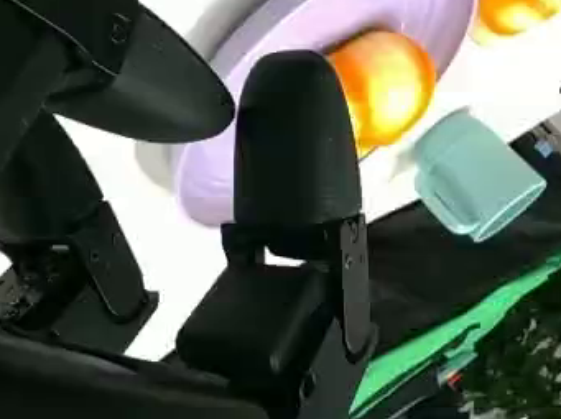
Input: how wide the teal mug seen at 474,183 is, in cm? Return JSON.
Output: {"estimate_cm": 11.0}
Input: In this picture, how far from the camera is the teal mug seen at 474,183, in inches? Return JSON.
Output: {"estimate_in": 21.0}
